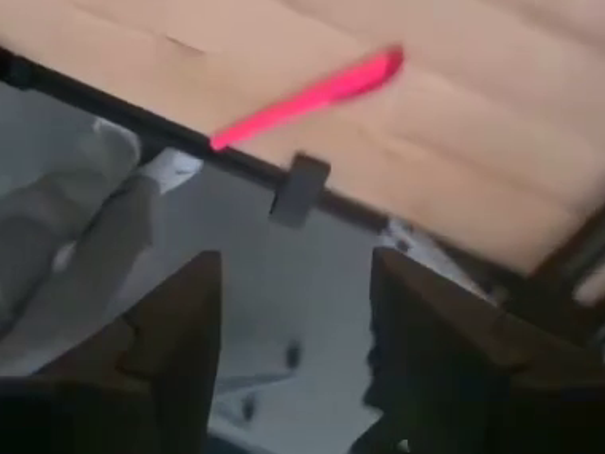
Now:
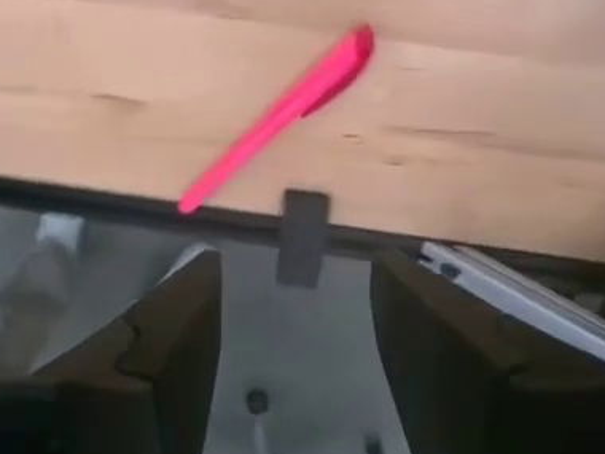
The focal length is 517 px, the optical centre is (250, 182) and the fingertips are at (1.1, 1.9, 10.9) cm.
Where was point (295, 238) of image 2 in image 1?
[293, 190]
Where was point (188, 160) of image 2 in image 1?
[226, 108]
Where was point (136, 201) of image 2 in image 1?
[177, 128]
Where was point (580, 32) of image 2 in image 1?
[557, 103]
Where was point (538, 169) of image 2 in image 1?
[493, 191]
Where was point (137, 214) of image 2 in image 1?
[176, 138]
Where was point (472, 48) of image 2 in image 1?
[474, 90]
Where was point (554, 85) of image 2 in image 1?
[526, 135]
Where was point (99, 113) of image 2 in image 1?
[164, 52]
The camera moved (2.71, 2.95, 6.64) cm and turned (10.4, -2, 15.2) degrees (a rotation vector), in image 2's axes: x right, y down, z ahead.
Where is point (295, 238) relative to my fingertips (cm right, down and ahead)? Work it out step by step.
In image 1: (293, 190)
Lens distortion: small
With the camera's turn undone = (293, 190) rotated by (-10.4, 2, -15.2) degrees = (325, 270)
Shift in y = 270 − 238 = 32 px
Pixels from centre = 270 − 182 = 88 px
Depth = (focal length × move down − pixels from centre × move ahead) / shift = (517 × 2.95 − 88 × 6.64) / 32 = (1525.15 − 584.32) / 32 = 940.83 / 32 = 29.4 cm
Right of the camera = (x − centre x) × depth / focal length = (295 − 250) × 29.4 / 517 = 2.6 cm
Down from the camera = (y − centre y) × depth / focal length = (238 − 182) × 29.4 / 517 = 3.2 cm
From the fingertips = (right, down, depth) − fingertips = (2.6, 3.2, 29.4) − (1.1, 1.9, 10.9) = (1.5, 1.3, 18.5) cm
Would closing now pinch that exact spot? no
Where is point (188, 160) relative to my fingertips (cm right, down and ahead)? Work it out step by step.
In image 1: (226, 108)
Lens distortion: small
With the camera's turn undone = (226, 108) rotated by (-10.4, 2, -15.2) degrees = (238, 208)
Shift in x = 238 − 188 = 50 px
Pixels from centre = 238 − 250 = -12 px
Depth = (focal length × move right − pixels from centre × move ahead) / shift = (517 × 2.71 − (-12) × 6.64) / 50 = (1401.07 − (-79.68)) / 50 = 1480.75 / 50 = 29.6 cm
Right of the camera = (x − centre x) × depth / focal length = (188 − 250) × 29.6 / 517 = -3.5 cm
Down from the camera = (y − centre y) × depth / focal length = (160 − 182) × 29.6 / 517 = -1.3 cm
From the fingertips = (right, down, depth) − fingertips = (-3.5, -1.3, 29.6) − (1.1, 1.9, 10.9) = (-4.6, -3.2, 18.7) cm
Would closing now pinch that exact spot? no
